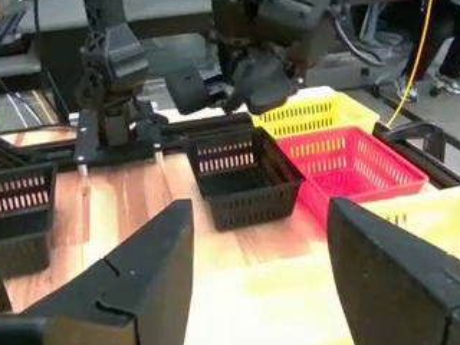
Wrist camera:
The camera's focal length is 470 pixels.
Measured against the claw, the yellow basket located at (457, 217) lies right.
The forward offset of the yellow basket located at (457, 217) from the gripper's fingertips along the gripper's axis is 23.1 cm.
